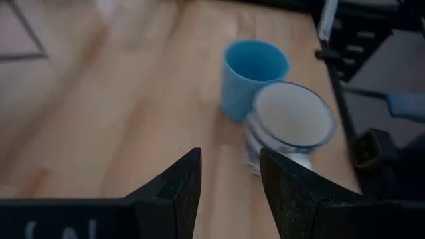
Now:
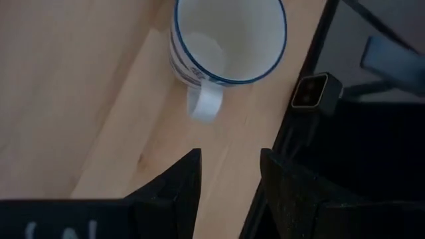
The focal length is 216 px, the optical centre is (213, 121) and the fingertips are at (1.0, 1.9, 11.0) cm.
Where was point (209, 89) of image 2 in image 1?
[298, 158]
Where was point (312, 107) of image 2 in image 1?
[377, 159]
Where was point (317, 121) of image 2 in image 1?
[391, 170]
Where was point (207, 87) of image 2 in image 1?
[296, 158]
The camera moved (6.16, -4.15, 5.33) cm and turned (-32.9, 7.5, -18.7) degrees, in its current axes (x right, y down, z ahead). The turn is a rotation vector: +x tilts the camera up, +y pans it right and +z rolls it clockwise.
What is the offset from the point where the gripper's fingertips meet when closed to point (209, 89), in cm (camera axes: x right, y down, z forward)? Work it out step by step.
Match in image 1: (298, 158)
Lens distortion: small
Without the rotation = (298, 158) rotated by (32.9, -7.5, 18.7) degrees = (273, 54)
Parallax in x = 273 - 209 = 64 px
Pixels from centre = 273 - 213 = 60 px
Depth = (focal length * move right - pixels from centre * move ahead) / parallax = (216 * 6.16 - 60 * 5.33) / 64 = (1330.56 - 319.8) / 64 = 1010.76 / 64 = 15.8 cm
Right of the camera = (x - centre x) * depth / focal length = (209 - 213) * 15.8 / 216 = -0.3 cm
Down from the camera = (y - centre y) * depth / focal length = (89 - 121) * 15.8 / 216 = -2.3 cm
Offset = (right, down, depth) - fingertips = (-0.3, -2.3, 15.8) - (1.0, 1.9, 11.0) = (-1.3, -4.2, 4.8) cm
Between the fingers? no
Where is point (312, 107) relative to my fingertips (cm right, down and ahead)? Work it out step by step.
Match in image 1: (377, 159)
Lens distortion: small
Without the rotation = (377, 159) rotated by (32.9, -7.5, 18.7) degrees = (337, 79)
Parallax in y = 79 - 107 = -28 px
Pixels from centre = 79 - 121 = -42 px
Depth = (focal length * move down - pixels from centre * move ahead) / parallax = (216 * (-4.15) - (-42) * 5.33) / (-28) = (-896.4 - (-223.86)) / (-28) = -672.54 / (-28) = 24.0 cm
Right of the camera = (x - centre x) * depth / focal length = (312 - 213) * 24.0 / 216 = 11.0 cm
Down from the camera = (y - centre y) * depth / focal length = (107 - 121) * 24.0 / 216 = -1.6 cm
Offset = (right, down, depth) - fingertips = (11.0, -1.6, 24.0) - (1.0, 1.9, 11.0) = (10.0, -3.5, 13.0) cm
Between the fingers? no
